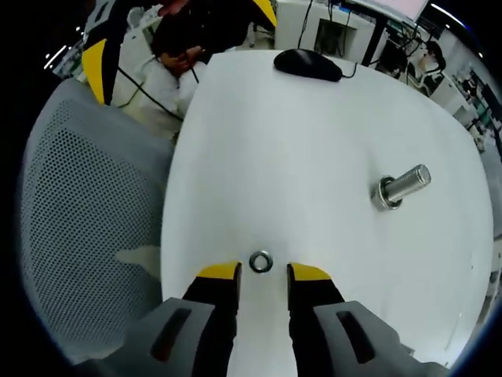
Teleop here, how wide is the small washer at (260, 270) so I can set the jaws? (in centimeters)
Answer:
1.9 cm
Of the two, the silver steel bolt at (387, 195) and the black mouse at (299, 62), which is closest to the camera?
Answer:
the silver steel bolt
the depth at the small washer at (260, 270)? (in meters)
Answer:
0.128 m
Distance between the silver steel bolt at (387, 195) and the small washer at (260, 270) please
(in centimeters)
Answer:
13.7 cm
